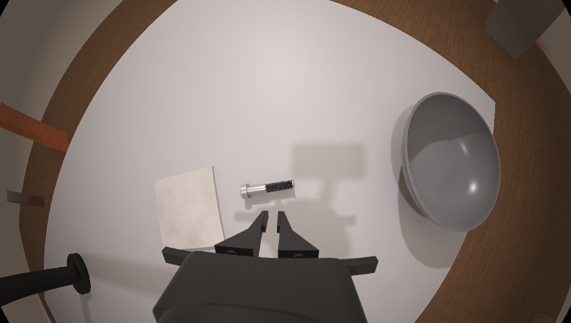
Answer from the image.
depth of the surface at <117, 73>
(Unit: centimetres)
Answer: Roughly 30.2cm from the viewpoint.
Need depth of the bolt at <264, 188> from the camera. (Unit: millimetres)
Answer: Depth: 199mm.
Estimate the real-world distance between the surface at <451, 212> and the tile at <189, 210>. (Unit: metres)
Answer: Somewhere around 0.306m.
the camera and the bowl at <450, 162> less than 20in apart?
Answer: Yep
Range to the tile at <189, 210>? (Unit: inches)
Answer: Approximately 8.3in.
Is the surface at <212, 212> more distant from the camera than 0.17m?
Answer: Yep
